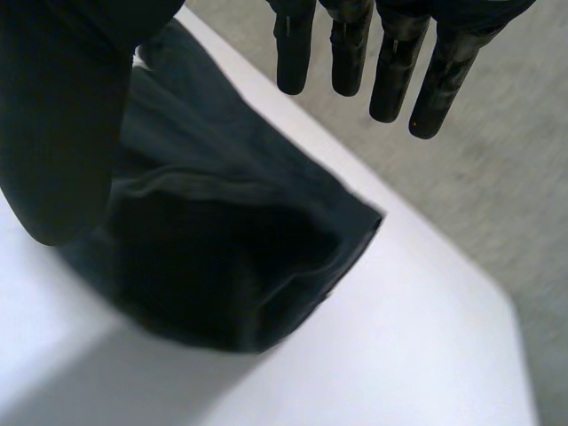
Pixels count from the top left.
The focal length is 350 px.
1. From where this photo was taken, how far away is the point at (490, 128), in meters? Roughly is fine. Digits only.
0.60
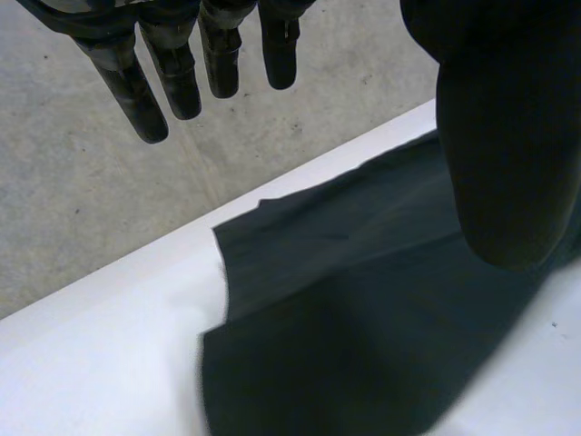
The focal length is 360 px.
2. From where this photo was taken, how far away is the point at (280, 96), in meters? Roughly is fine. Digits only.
0.69
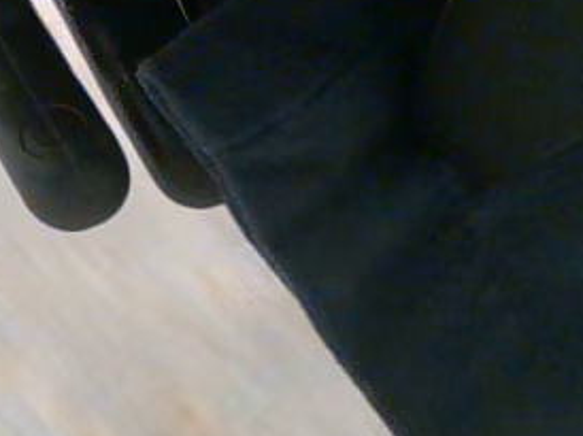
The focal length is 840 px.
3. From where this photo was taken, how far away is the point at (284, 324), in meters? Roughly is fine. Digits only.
0.59
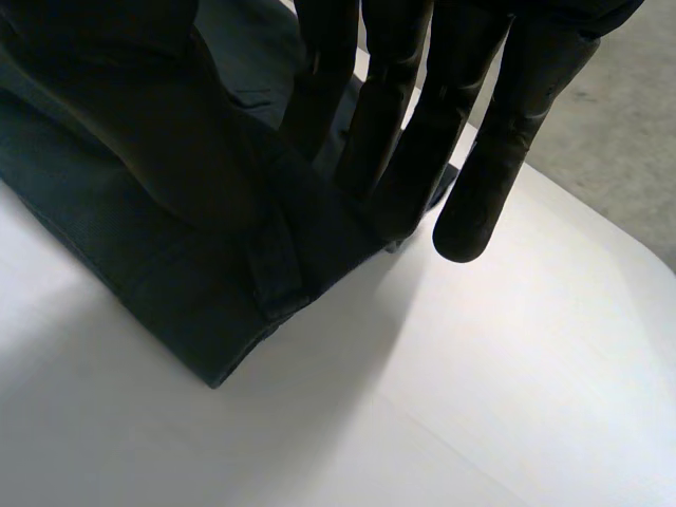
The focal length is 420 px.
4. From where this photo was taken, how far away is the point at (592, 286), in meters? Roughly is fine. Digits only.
0.41
